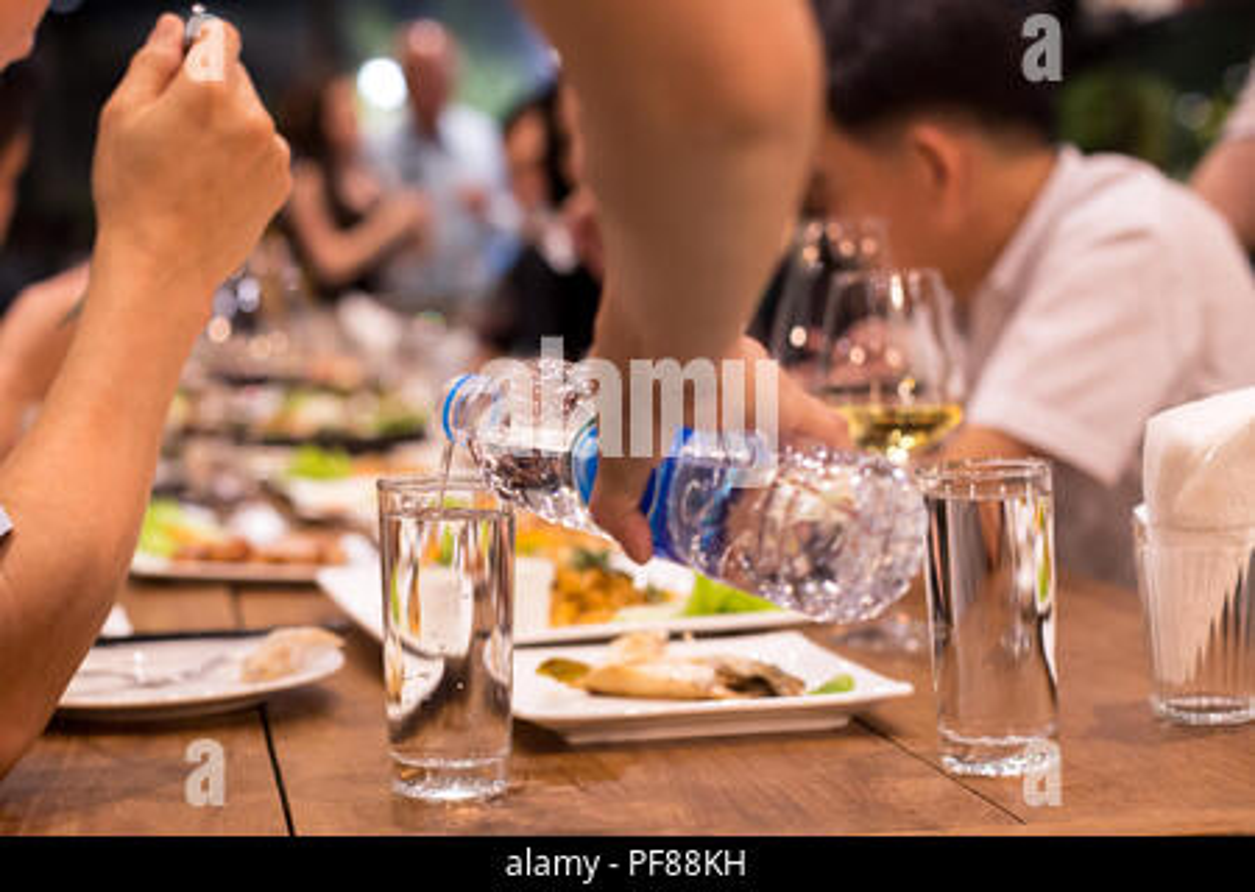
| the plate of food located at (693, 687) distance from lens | 1.2 m |
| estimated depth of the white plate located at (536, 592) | 1.4 m |
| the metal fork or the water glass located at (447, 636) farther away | the metal fork |
